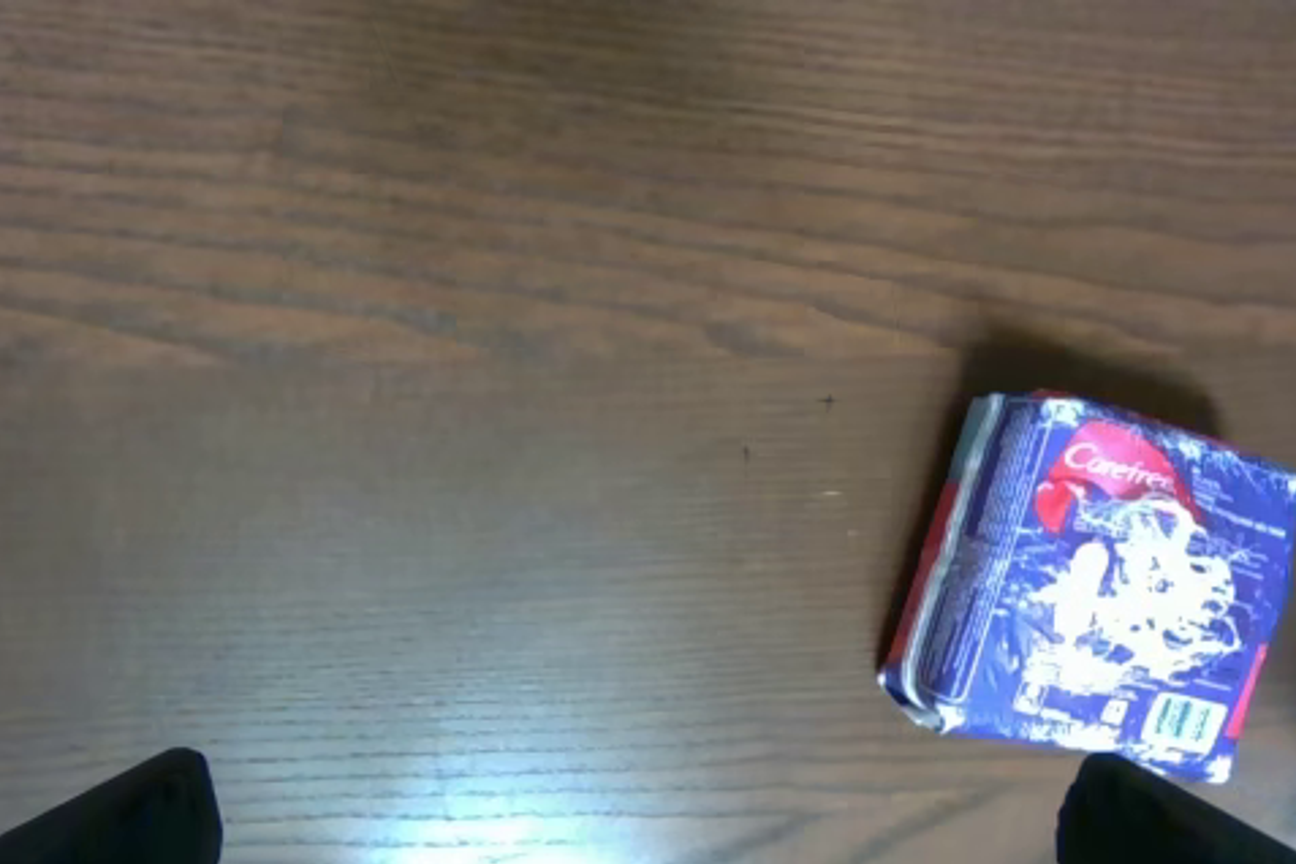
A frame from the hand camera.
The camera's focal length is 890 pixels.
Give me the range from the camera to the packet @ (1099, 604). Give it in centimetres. Approximately 29.0 cm
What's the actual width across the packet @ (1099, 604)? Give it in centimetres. Approximately 12.5 cm
